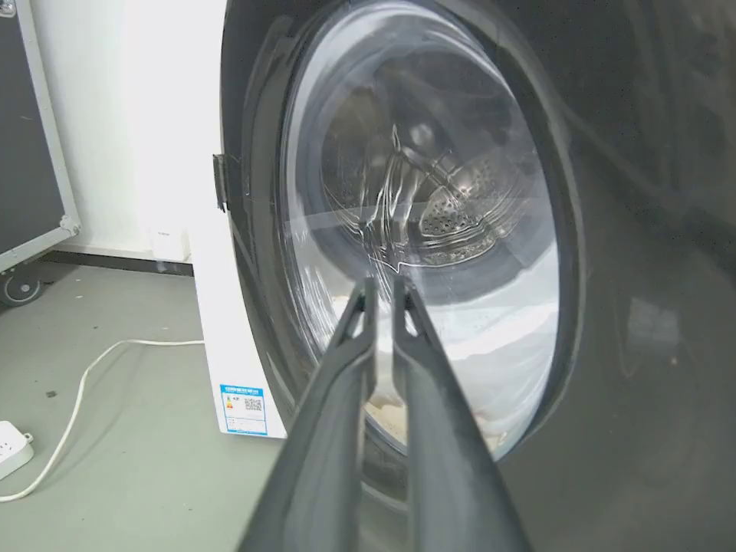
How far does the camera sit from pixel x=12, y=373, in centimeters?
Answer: 79.4 centimeters
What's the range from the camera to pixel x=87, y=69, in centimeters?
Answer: 90.2 centimeters
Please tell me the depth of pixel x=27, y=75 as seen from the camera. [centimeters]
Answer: 84.1 centimeters
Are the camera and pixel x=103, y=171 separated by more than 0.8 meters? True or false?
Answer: true
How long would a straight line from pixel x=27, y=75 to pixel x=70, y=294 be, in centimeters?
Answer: 55.4 centimeters
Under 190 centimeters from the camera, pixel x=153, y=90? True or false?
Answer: true
